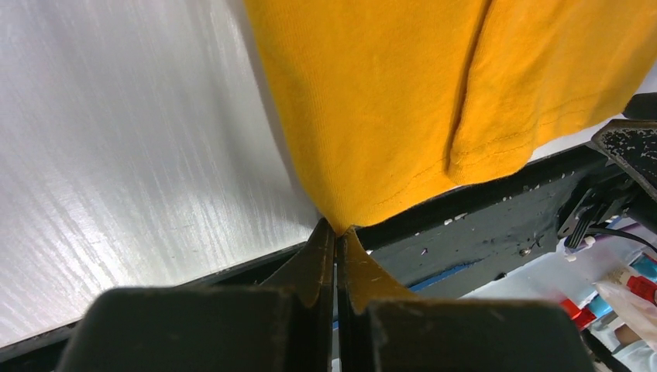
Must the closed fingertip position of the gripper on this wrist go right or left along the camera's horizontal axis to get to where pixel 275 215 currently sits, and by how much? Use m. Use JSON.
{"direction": "left", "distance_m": 0.023}

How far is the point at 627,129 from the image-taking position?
0.161 meters

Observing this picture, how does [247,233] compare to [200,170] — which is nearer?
[200,170]

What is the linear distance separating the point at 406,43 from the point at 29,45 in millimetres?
93

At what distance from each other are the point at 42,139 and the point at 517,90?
0.157m

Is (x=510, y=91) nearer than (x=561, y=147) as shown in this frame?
Yes

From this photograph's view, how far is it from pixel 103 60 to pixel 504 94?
5.30 inches

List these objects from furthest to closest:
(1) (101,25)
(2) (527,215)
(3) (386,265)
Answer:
1. (2) (527,215)
2. (3) (386,265)
3. (1) (101,25)

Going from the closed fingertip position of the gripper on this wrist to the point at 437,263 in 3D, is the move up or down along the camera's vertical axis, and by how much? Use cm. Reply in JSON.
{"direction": "down", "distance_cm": 3.3}

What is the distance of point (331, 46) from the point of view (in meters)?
0.093

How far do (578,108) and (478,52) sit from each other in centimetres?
9.1

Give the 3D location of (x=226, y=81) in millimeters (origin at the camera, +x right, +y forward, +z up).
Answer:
(-29, 90, 28)

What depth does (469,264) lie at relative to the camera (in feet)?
0.825

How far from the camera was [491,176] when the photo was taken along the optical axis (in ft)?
0.501

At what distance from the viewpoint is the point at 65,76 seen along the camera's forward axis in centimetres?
7.4

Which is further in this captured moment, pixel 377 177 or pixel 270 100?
pixel 377 177

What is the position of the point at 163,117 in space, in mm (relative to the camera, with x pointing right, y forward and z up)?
(-46, 89, 18)

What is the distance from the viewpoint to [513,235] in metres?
0.254

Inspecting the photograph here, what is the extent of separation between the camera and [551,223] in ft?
0.897

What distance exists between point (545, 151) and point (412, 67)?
0.463ft

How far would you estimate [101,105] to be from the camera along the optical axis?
8.1 centimetres

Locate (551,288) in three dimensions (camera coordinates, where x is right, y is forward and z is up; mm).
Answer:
(296, 451, -140)

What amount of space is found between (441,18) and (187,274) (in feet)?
0.428

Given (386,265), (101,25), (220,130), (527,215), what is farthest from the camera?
(527,215)

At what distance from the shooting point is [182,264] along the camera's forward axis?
0.421 ft

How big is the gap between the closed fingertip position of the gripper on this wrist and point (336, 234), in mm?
25

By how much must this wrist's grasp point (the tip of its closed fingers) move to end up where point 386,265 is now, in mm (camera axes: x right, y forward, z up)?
(31, 49, -28)
